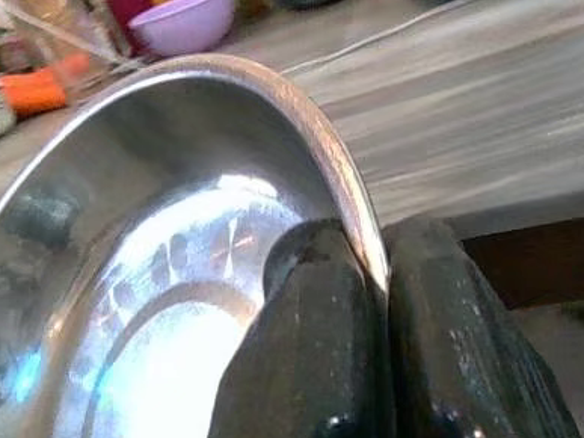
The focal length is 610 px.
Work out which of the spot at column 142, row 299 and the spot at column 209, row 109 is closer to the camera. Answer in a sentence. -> In the depth comparison of the spot at column 142, row 299 and the spot at column 209, row 109, the closer one is the spot at column 209, row 109.
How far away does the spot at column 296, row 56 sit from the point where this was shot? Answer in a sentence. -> In this image, the depth of the spot at column 296, row 56 is roughly 23.7 in.
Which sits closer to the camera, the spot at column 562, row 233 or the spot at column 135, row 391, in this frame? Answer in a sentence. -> Comparing the spot at column 562, row 233 and the spot at column 135, row 391, the smaller distance from the camera belongs to the spot at column 135, row 391.
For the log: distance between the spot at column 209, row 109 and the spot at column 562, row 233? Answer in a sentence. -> The vector from the spot at column 209, row 109 to the spot at column 562, row 233 has a length of 6.9 in.
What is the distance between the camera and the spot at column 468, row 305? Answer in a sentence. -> Looking through the camera, the spot at column 468, row 305 is about 2.7 in away.
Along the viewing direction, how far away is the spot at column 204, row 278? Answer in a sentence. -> Seen from the camera, the spot at column 204, row 278 lies at a depth of 6.4 in.
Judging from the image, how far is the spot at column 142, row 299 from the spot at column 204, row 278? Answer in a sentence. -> The vector from the spot at column 142, row 299 to the spot at column 204, row 278 has a length of 1.0 in.
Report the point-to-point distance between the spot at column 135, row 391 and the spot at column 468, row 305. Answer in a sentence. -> Measured point to point, the spot at column 135, row 391 and the spot at column 468, row 305 are 4.9 in apart.
